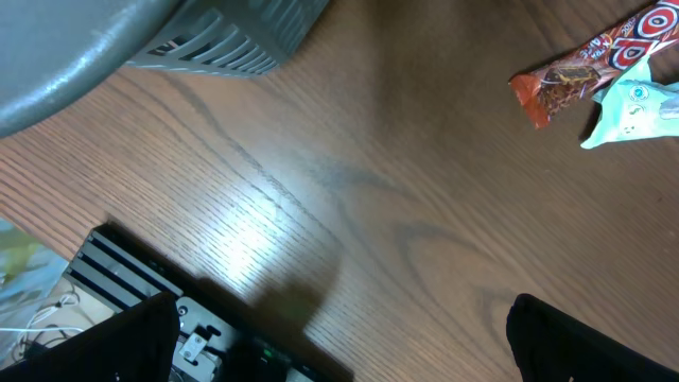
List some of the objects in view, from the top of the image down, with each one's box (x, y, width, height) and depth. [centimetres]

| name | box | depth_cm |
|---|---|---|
| red snack bar wrapper | [509, 0, 170, 128] | 30.6 |
| gray plastic basket | [126, 0, 202, 77] | 15.4 |
| light blue candy wrapper | [581, 54, 98, 95] | 28.1 |

